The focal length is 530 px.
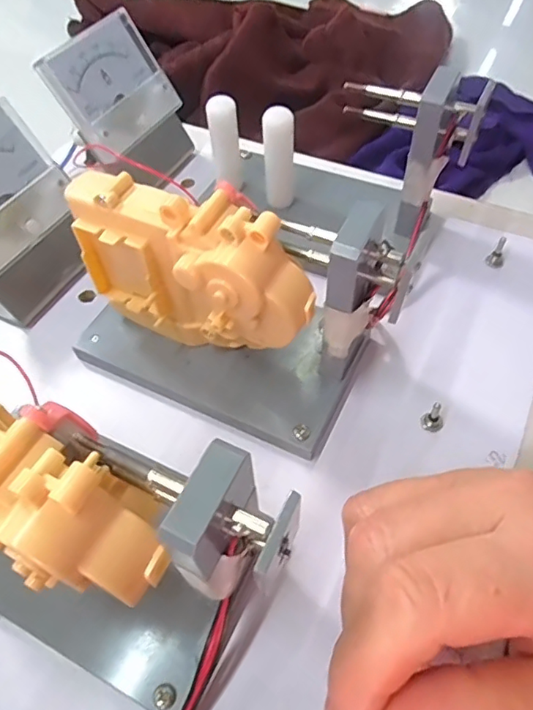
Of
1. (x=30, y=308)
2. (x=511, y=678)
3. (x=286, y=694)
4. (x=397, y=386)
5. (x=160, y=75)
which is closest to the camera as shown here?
(x=511, y=678)

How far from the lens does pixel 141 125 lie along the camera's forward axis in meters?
0.29

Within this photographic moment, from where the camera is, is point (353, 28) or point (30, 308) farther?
point (353, 28)

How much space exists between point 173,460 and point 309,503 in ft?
0.19

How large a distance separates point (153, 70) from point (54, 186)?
98 millimetres

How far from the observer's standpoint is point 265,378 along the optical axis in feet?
0.75

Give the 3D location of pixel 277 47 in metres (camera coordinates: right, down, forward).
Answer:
(0.009, -0.272, 0.466)

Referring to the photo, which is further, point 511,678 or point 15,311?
point 15,311

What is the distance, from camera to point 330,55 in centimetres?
46.1

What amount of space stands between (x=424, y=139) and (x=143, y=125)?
0.510 ft

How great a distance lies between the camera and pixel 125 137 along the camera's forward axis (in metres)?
0.29

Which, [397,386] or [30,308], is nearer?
[397,386]

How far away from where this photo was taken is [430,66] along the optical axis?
0.48m

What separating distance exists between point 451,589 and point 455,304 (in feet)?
0.54

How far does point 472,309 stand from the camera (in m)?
0.26

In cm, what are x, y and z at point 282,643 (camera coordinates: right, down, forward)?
(0.5, 9.7, 17.7)

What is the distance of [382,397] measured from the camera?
0.23 meters

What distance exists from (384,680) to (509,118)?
1.445 ft

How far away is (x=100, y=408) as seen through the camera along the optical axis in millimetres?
234

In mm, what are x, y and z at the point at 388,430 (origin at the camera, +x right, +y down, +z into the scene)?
(51, 32, 221)

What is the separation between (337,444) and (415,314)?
0.265 ft

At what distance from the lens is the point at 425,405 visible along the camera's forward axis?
226 mm

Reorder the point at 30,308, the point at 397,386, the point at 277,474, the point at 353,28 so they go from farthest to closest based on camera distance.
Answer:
the point at 353,28
the point at 30,308
the point at 397,386
the point at 277,474
